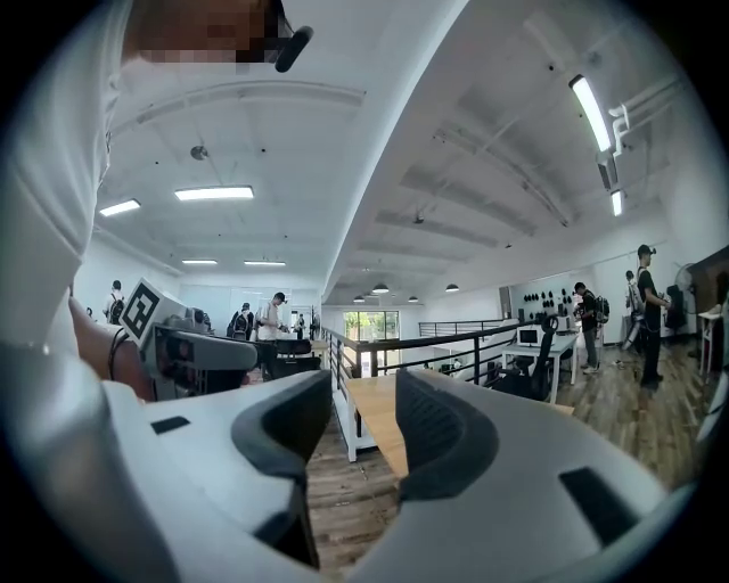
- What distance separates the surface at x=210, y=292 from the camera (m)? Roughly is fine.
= 4.9
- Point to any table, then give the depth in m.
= x=382, y=411, 0.8 meters
